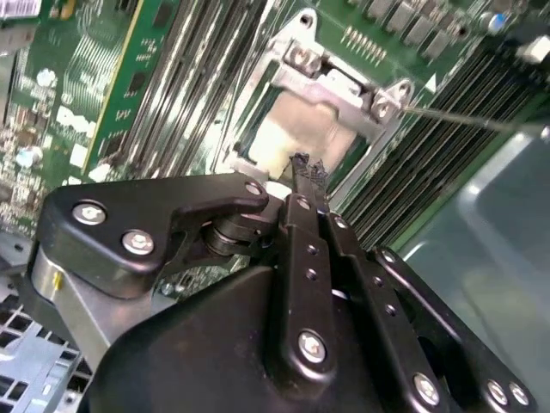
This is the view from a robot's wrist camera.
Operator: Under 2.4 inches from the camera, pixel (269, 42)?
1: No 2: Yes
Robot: 1
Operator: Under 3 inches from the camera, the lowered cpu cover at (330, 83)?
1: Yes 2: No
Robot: 2
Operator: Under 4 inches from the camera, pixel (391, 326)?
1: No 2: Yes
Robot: 2
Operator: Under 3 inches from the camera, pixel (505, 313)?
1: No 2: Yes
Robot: 1
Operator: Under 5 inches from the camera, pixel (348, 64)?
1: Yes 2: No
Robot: 2
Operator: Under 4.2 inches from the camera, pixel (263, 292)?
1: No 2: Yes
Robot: 2
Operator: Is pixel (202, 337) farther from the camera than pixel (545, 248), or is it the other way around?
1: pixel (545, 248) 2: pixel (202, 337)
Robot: 1
